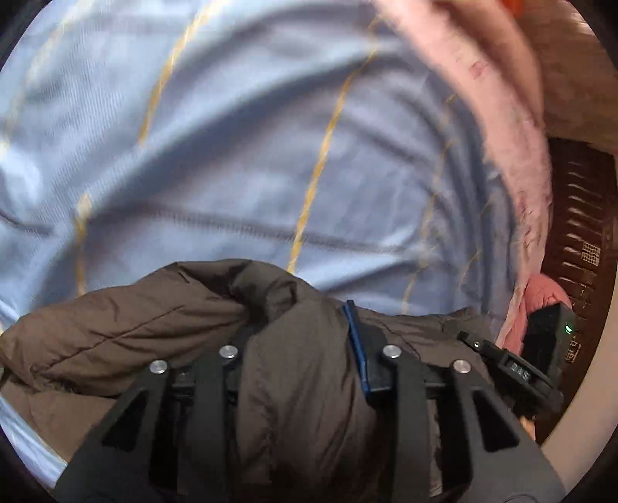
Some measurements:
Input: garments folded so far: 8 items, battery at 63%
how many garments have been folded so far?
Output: 8 items
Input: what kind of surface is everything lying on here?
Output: blue fabric with yellow lines
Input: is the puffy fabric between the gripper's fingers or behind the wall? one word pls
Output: Between
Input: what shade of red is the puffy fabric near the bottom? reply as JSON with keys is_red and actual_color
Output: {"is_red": false, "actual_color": "greyish brown"}
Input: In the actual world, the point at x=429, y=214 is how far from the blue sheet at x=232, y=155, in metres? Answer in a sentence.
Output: Measured point to point, the point at x=429, y=214 and the blue sheet at x=232, y=155 are 0.231m apart.
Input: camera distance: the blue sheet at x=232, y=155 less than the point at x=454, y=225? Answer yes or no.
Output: yes
